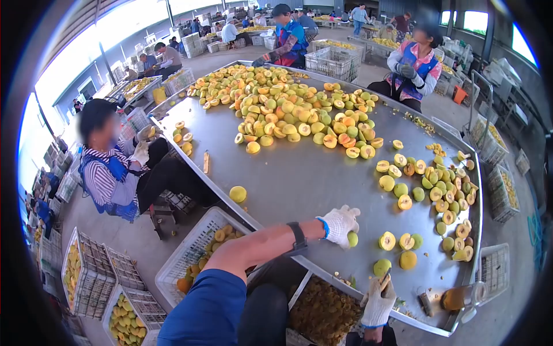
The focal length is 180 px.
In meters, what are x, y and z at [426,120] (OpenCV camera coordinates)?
(0.939, -0.378, 0.898)

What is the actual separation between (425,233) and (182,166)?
1253 mm

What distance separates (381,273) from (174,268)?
2.914 ft

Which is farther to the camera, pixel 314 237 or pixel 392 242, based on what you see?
pixel 392 242

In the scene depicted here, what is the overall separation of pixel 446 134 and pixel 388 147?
59.5 cm

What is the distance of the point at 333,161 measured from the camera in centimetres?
74.4

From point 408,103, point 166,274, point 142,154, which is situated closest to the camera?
point 166,274

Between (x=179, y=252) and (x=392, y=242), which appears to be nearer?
(x=392, y=242)

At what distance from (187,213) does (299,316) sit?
959 millimetres

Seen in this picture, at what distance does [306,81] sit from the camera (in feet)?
4.118

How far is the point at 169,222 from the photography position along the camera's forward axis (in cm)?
104.5

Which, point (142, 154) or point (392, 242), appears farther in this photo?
point (142, 154)

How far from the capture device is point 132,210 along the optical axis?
678mm

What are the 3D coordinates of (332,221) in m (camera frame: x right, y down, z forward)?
(0.113, 0.120, 0.444)

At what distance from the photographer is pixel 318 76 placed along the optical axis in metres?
1.233

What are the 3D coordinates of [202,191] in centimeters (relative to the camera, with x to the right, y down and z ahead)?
(-56.0, 10.0, 105.6)

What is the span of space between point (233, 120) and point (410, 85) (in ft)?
4.764

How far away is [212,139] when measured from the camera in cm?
89.6

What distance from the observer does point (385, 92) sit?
1244mm

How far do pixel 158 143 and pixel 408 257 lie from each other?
1477mm

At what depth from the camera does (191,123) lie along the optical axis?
1.024 meters

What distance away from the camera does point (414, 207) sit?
573 millimetres

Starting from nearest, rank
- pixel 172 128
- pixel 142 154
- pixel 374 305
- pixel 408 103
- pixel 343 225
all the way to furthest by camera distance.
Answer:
pixel 374 305 → pixel 343 225 → pixel 142 154 → pixel 172 128 → pixel 408 103
